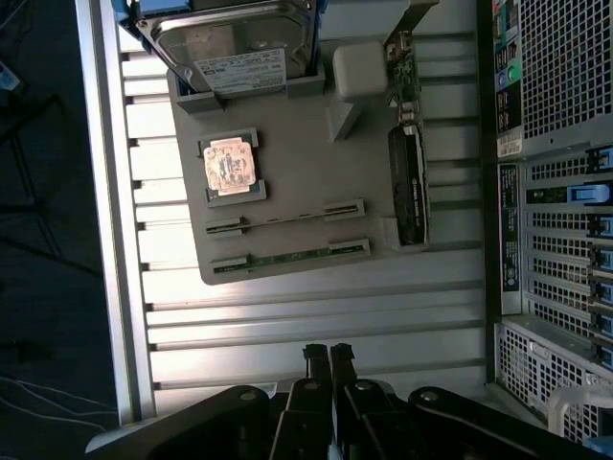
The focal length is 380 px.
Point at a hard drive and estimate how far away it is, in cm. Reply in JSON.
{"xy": [233, 50], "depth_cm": 24.3}
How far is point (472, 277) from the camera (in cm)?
37.0
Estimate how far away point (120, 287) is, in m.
0.367
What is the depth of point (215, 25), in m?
0.210
